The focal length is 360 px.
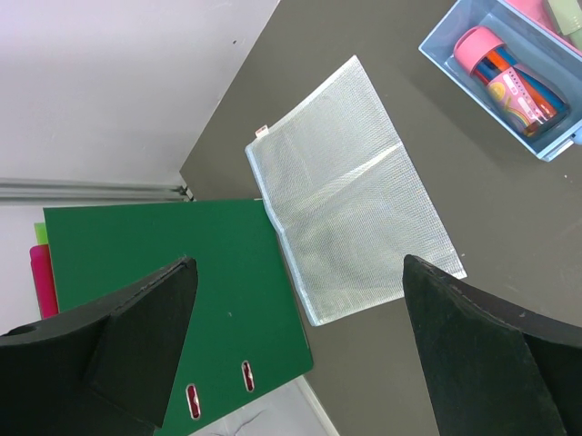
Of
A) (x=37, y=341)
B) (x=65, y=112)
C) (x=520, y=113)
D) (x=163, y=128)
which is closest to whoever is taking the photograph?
(x=37, y=341)

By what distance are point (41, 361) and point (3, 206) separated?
24.31 inches

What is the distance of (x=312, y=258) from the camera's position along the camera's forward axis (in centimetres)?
55.1

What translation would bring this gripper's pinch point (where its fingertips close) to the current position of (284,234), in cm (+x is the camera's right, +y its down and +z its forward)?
(-2.0, 0.7, 43.2)

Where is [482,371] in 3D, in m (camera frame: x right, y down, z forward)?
(0.044, 0.036, 0.083)

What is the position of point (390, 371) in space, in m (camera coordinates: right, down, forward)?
(0.129, 0.209, 0.480)

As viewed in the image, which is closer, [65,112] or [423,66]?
[423,66]

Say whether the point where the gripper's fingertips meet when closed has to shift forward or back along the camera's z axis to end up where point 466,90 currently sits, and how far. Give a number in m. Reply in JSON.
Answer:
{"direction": "forward", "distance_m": 0.197}

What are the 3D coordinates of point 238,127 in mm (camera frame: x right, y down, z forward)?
(-102, -164, 639)

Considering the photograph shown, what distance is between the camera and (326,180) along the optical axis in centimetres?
53.0

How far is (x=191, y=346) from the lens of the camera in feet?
1.419

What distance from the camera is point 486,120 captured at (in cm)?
39.9

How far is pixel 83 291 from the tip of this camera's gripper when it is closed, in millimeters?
327

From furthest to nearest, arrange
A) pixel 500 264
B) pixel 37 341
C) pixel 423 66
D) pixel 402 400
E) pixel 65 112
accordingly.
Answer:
pixel 65 112
pixel 402 400
pixel 423 66
pixel 500 264
pixel 37 341

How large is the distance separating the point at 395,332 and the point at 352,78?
35.5 cm

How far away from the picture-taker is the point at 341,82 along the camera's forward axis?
0.509m

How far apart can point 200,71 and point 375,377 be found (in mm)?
553

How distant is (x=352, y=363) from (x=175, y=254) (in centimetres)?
29.5

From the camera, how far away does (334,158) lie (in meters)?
0.521

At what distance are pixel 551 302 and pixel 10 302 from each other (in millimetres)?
642

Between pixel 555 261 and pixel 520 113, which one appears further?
pixel 555 261

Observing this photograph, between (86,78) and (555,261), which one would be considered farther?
(86,78)

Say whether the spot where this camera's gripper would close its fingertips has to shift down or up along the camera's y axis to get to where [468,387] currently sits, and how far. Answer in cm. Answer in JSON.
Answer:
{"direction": "down", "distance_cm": 2.4}

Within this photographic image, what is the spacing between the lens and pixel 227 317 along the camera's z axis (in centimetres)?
47.9

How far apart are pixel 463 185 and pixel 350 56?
240 mm

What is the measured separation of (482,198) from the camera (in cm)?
40.4

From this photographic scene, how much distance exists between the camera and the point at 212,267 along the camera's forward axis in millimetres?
488
